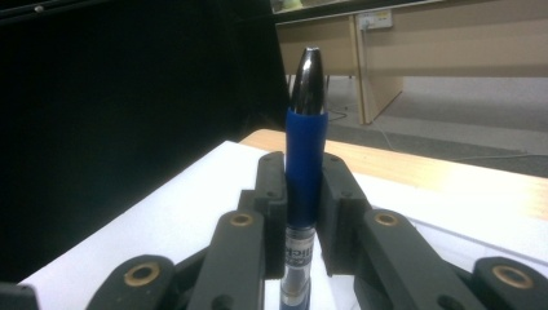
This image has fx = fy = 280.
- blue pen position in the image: (304, 168)
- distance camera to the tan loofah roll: Not visible
